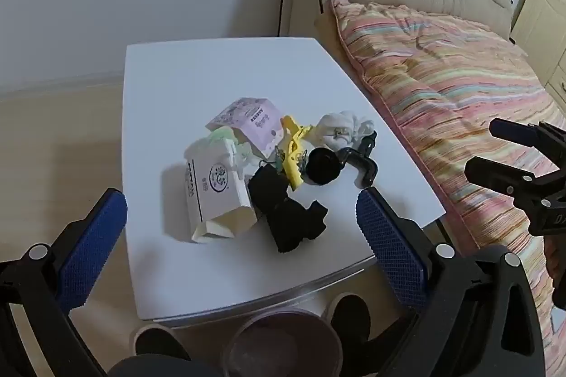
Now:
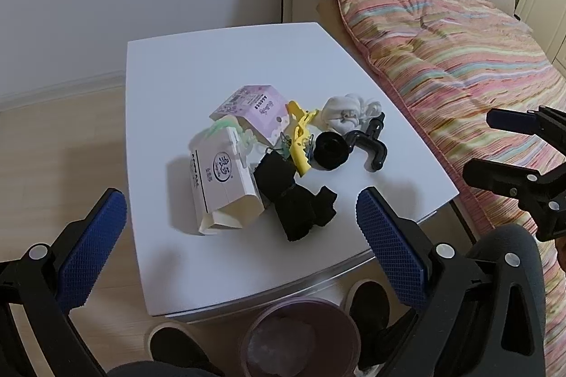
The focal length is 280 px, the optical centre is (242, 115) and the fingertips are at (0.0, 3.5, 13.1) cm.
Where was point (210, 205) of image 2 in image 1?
[204, 215]
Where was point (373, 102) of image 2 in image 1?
[366, 120]
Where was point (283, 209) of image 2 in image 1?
[275, 221]
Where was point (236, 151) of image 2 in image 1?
[232, 163]
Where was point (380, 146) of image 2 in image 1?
[371, 163]
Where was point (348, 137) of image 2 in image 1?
[340, 154]
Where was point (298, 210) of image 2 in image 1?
[290, 223]
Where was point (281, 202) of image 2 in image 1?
[273, 215]
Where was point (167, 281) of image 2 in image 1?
[158, 285]
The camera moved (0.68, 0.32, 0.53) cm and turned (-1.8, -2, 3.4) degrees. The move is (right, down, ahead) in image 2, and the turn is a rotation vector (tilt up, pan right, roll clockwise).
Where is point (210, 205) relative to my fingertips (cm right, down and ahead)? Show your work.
Same point in image 1: (204, 215)
Lens distortion: small
Without the rotation = (204, 215) rotated by (1.8, 2, -3.4) degrees = (220, 207)
Disparity in x = 220 − 210 = 10 px
Pixels from centre = 220 − 242 = -22 px
Depth = (focal length × move right − pixels from centre × move ahead) / disparity = (280 × 0.68 − (-22) × 0.53) / 10 = (190.4 − (-11.66)) / 10 = 202.06 / 10 = 20.2 cm
Right of the camera ≈ -2.4 cm
Down from the camera ≈ 6.8 cm
Offset = (right, down, depth) − fingertips = (-2.4, 6.8, 20.2) − (0.0, 3.5, 13.1) = (-2.4, 3.3, 7.1) cm
Between the fingers? no
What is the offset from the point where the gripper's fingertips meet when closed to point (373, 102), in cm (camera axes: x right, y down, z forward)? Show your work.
Same point in image 1: (366, 120)
Lens distortion: small
Without the rotation = (366, 120) rotated by (1.8, 2, -3.4) degrees = (378, 103)
Disparity in x = 378 − 373 = 5 px, too small to triangulate
Estimated depth ≈ 30.4 cm
Right of the camera ≈ 15.4 cm
Down from the camera ≈ -1.6 cm
Offset = (right, down, depth) − fingertips = (15.4, -1.6, 30.4) − (0.0, 3.5, 13.1) = (15.4, -5.1, 17.3) cm
Between the fingers? no
